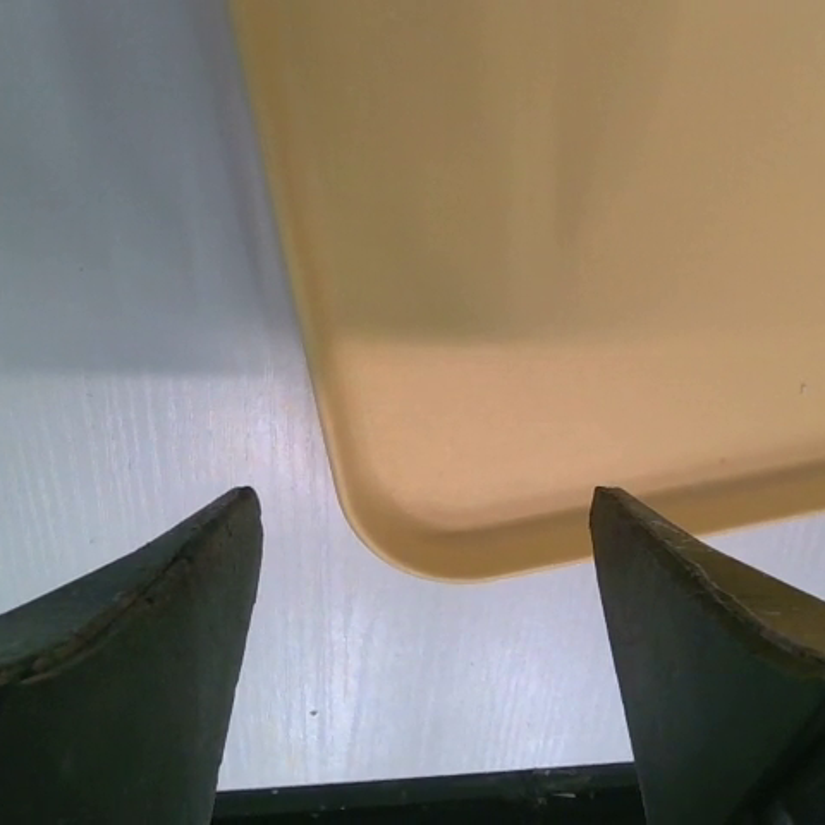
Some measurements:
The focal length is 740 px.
Which half of the frame is the worse place to drop a tool that must not touch the part of the tan board at [721, 248], right or left?
a. right
b. left

a

To slide the tan board at [721, 248] to the nearest side edge of the photo, which way should it move, left or right?
a. left
b. right

b

